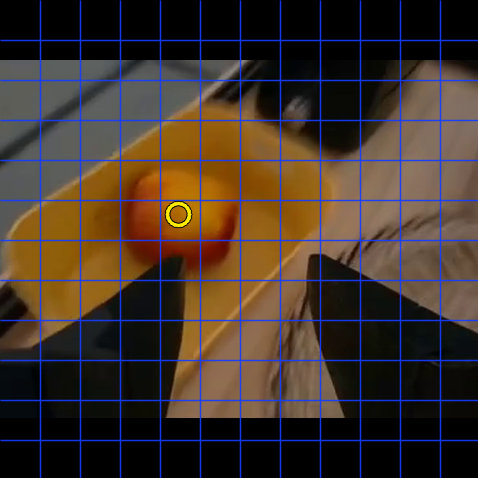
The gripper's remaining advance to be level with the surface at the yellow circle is 17.0cm.
